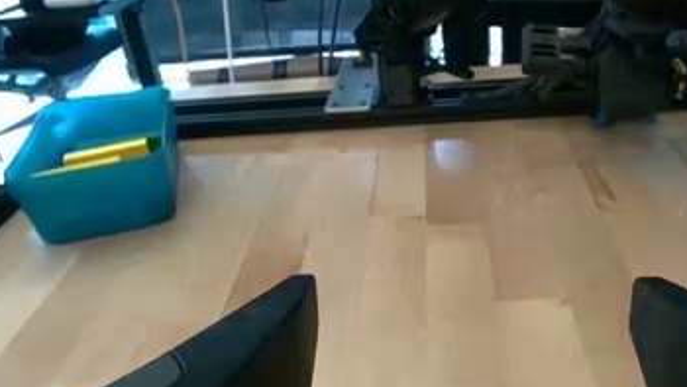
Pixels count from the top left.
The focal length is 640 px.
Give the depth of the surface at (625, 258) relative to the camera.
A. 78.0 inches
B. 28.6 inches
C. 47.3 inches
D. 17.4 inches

D

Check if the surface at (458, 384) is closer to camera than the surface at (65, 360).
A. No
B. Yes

B

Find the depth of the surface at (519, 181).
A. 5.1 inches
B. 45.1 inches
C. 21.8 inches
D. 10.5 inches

C

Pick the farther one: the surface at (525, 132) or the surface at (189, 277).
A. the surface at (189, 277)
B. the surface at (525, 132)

B

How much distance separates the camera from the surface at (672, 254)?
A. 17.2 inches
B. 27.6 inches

A

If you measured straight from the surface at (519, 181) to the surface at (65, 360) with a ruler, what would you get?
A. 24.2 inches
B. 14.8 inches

B

